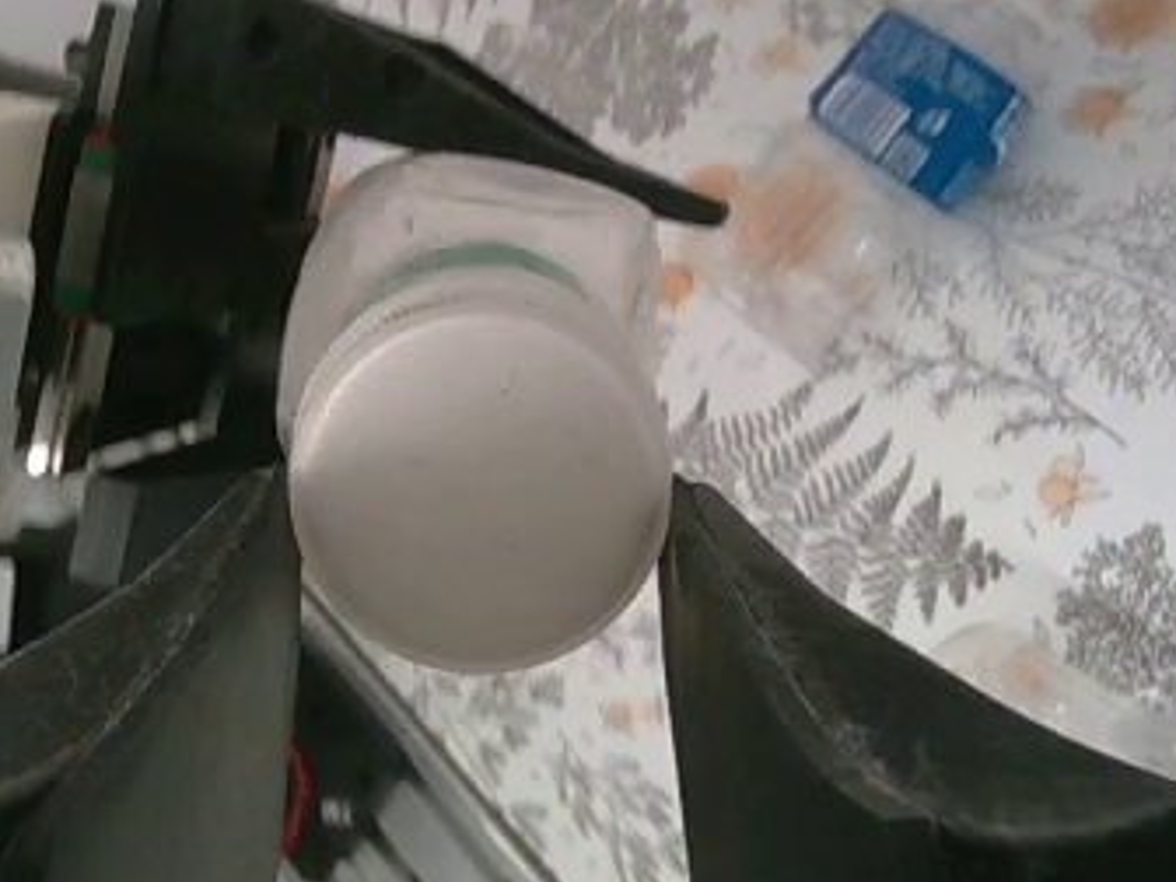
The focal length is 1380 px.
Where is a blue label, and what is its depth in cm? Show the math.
Pixel: (918, 113)
Endpoints: (844, 54), (999, 163)
Size in pixels = √((999 − 844)² + (163 − 54)²) = 189 px
Actual size ≈ 6.3 cm
Depth = focal length × actual size ÷ size in pixels = 1380 × 6.3 ÷ 189 = 46.0 cm
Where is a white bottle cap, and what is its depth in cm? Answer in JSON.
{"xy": [474, 474], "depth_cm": 13.8}
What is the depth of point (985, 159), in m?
0.46
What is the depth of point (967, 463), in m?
0.46
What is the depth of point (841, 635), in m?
0.10
